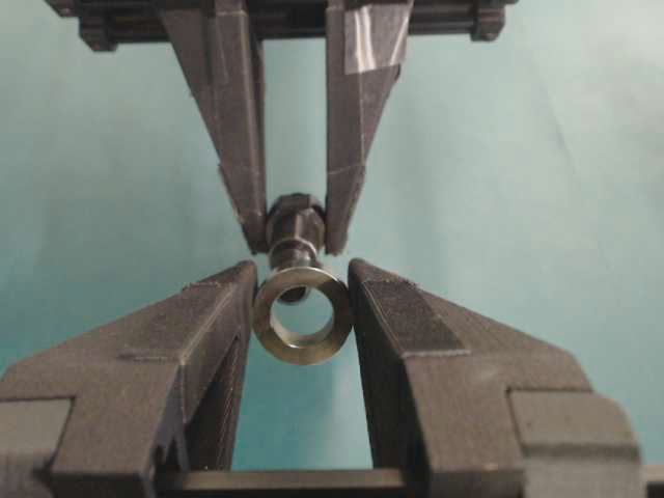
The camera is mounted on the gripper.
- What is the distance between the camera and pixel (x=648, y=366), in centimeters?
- 23.1 centimetres.
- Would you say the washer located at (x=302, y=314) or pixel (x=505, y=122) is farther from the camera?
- Pixel (x=505, y=122).
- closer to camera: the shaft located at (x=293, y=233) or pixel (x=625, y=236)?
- The shaft located at (x=293, y=233).
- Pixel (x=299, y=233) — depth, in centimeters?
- 13.8 centimetres.
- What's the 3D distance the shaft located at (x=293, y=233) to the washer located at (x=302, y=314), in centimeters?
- 9.6 centimetres.
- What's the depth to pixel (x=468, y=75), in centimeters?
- 31.9 centimetres.
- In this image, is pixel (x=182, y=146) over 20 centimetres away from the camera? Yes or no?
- Yes.
